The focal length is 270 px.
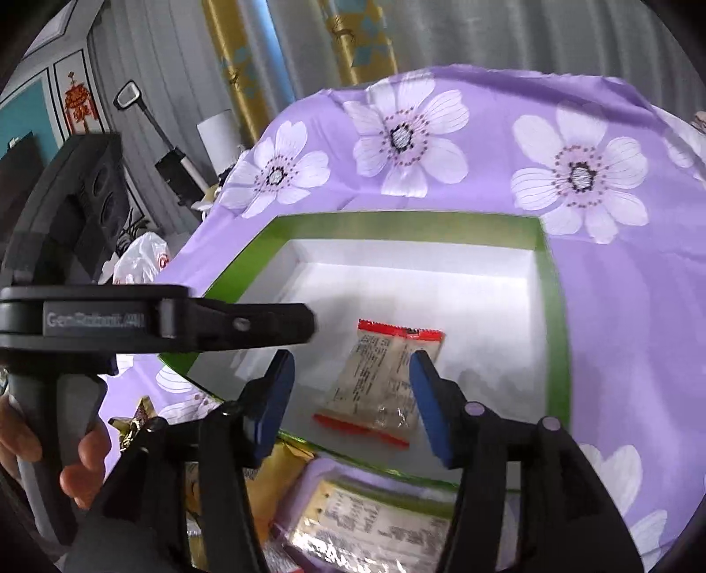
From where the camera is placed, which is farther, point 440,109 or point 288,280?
point 440,109

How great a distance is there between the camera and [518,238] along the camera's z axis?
194 millimetres

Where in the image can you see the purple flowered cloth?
[618, 318]

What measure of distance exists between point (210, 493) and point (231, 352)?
0.703ft

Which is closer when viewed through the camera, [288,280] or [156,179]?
[288,280]

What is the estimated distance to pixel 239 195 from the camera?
497mm

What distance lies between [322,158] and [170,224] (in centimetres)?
188.3

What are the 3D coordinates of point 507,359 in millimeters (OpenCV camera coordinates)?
(113, 52, 173)

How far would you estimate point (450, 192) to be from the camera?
0.390m

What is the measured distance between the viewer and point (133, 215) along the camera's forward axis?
1.608 m

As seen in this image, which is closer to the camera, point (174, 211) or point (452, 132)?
point (452, 132)

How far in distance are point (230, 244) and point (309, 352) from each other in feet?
0.887

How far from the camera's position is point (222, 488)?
0.144 feet

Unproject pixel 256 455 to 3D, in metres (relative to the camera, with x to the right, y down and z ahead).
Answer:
(-0.029, 0.049, 0.064)

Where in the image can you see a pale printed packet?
[375,525]

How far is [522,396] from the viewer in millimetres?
149

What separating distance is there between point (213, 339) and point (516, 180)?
0.408 metres

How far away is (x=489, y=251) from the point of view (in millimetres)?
216

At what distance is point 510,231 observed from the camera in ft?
0.635
